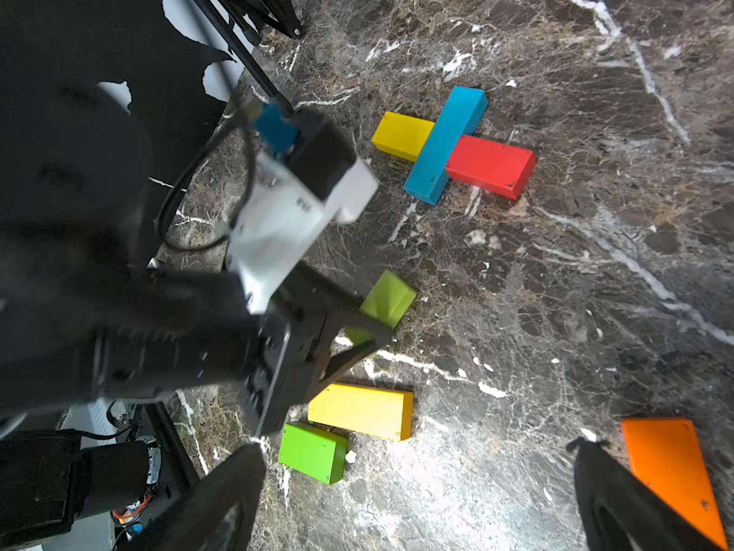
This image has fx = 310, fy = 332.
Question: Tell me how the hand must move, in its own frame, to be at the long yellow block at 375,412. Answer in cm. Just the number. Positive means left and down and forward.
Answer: +2.8, +9.2, +10.0

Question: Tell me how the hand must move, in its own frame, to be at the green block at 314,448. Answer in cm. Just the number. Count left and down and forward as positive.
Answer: +8.0, +13.2, +10.2

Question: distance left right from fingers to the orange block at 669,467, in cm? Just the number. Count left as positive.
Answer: -12.0

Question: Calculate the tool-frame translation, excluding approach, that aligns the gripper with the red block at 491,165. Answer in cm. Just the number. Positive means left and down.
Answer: -5.6, -5.9

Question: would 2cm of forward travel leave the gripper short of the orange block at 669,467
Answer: Yes

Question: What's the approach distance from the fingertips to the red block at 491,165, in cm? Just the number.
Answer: 17.4

